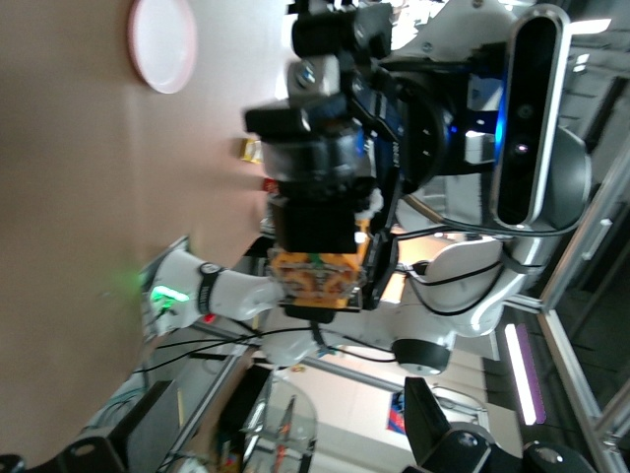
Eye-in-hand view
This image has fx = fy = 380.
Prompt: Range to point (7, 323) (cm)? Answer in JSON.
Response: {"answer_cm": 57.0}

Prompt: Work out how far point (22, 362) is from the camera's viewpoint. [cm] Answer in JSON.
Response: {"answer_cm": 61.3}

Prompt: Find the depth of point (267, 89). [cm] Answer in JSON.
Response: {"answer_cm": 132.2}

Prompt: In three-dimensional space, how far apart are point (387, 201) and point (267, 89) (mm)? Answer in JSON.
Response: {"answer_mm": 1182}

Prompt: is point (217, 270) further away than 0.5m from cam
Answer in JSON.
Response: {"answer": true}

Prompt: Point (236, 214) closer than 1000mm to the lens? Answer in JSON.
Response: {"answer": false}

